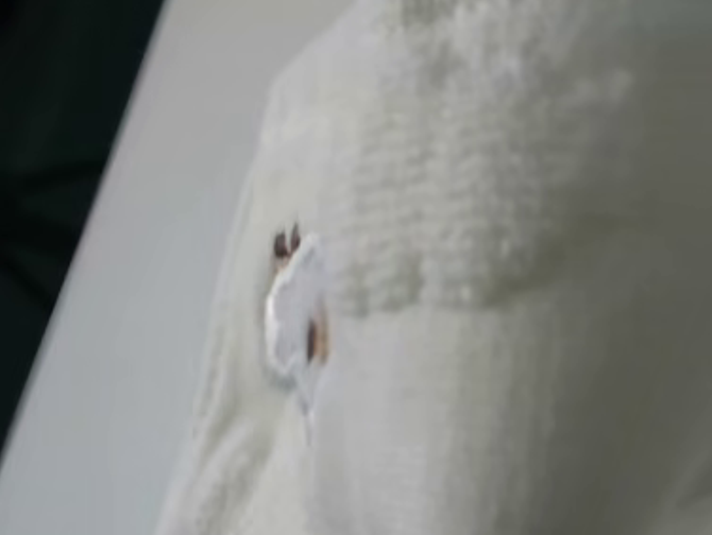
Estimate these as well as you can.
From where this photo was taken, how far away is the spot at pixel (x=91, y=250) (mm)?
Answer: Estimated at 677 millimetres.
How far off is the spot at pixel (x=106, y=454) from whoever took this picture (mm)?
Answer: The spot at pixel (x=106, y=454) sits about 616 millimetres away.
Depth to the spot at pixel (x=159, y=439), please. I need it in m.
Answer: That's 0.575 metres.
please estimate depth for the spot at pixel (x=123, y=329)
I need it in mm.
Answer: About 627 millimetres.
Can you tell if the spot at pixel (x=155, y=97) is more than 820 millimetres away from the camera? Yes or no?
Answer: No
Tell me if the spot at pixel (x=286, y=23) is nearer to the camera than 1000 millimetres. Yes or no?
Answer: Yes
